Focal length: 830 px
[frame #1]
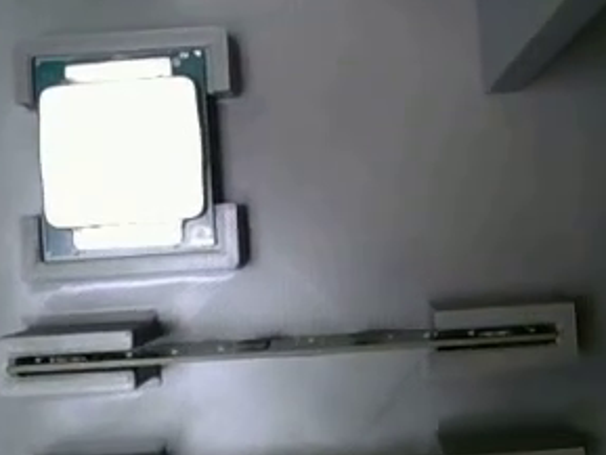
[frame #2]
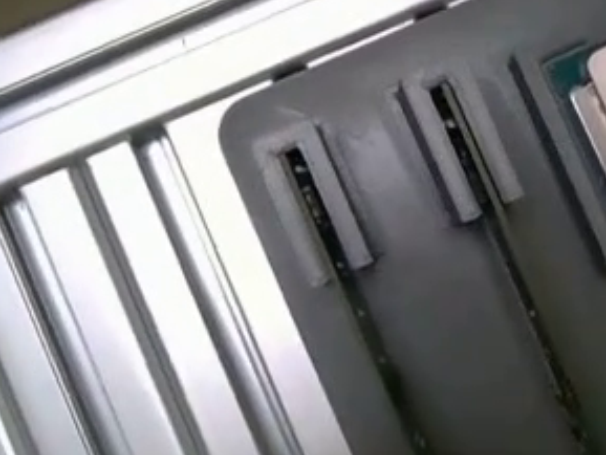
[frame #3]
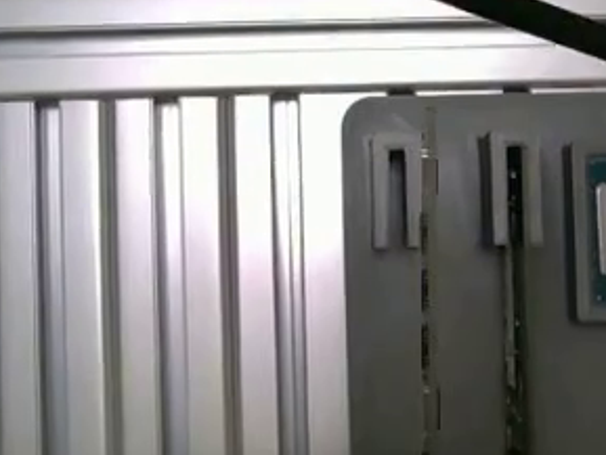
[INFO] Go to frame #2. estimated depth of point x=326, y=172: 18.0 centimetres.
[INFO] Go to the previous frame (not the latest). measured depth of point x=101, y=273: 21.8 centimetres.
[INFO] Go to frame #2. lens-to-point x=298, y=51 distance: 21.3 centimetres.
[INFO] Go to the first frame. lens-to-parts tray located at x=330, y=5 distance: 22.9 centimetres.
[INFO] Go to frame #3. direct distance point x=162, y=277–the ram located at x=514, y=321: 11.8 centimetres.
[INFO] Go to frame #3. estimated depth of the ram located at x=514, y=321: 25.9 centimetres.
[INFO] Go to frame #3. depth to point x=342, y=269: 27.3 centimetres.
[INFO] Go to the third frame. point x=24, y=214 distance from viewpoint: 28.4 centimetres.
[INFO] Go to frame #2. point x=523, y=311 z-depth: 19.7 centimetres.
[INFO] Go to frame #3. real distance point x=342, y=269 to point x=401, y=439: 5.9 centimetres.
